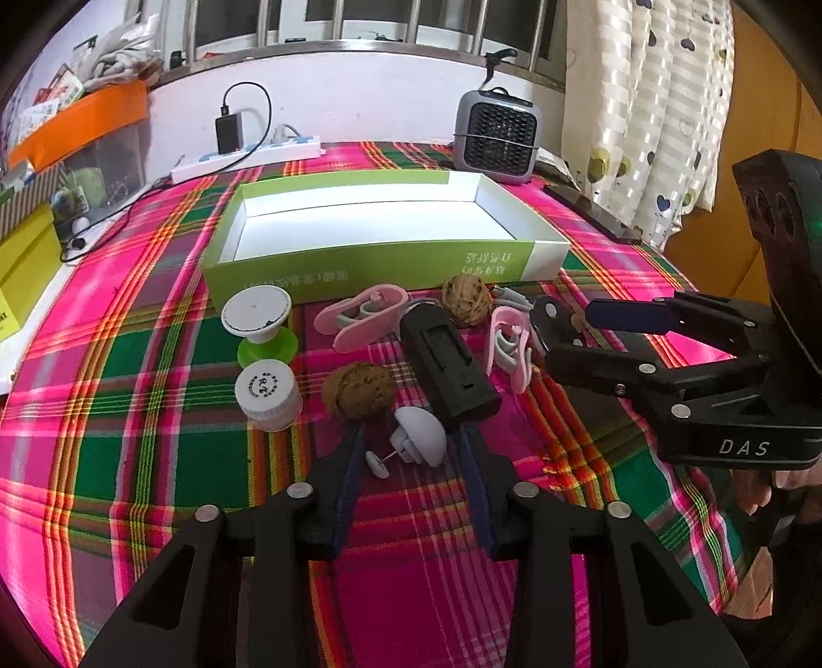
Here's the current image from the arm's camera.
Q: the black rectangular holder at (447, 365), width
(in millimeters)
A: Looks like 28 millimeters.
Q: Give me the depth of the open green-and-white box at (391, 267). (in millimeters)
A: About 176 millimeters from the camera.
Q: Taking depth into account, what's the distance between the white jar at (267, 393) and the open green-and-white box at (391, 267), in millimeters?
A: Close to 98 millimeters.
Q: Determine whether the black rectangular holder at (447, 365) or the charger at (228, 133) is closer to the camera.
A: The closer one is the black rectangular holder.
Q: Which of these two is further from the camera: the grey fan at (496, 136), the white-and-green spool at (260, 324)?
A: I'd go with the grey fan.
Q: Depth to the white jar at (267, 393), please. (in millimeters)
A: About 117 millimeters.
